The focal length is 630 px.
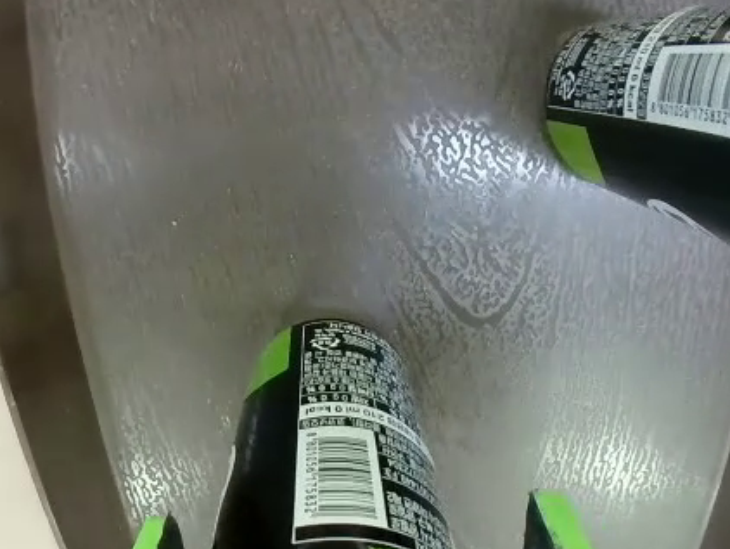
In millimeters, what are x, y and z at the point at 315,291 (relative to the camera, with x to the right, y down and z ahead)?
(-15, 5, 195)

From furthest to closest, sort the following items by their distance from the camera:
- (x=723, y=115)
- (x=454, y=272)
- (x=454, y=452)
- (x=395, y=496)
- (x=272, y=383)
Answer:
(x=454, y=452)
(x=454, y=272)
(x=272, y=383)
(x=395, y=496)
(x=723, y=115)

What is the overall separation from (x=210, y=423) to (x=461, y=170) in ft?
0.389

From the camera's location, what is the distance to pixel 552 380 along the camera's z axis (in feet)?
0.689

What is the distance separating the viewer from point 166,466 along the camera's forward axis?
0.698 feet

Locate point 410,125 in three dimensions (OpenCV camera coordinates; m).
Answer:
(0.014, -0.044, 0.180)

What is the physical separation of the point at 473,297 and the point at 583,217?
0.044 metres

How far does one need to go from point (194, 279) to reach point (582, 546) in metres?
0.137

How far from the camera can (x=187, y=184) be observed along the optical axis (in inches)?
7.16

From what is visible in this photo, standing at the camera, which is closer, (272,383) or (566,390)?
(272,383)

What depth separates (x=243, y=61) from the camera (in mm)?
172

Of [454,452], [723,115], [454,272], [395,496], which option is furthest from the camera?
[454,452]

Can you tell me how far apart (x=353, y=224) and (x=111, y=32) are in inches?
3.69

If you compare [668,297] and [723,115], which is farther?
[668,297]

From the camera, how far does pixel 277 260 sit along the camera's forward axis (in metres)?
0.191

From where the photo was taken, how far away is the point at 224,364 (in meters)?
0.201

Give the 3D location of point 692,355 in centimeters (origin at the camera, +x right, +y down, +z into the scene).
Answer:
(12.3, 2.8, 21.1)

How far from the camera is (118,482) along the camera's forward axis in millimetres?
214

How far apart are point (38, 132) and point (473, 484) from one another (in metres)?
0.193

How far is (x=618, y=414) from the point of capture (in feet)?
0.712

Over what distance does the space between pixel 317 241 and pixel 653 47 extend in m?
0.112

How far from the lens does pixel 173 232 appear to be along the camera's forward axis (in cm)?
18.6

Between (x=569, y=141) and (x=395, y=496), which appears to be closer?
(x=395, y=496)
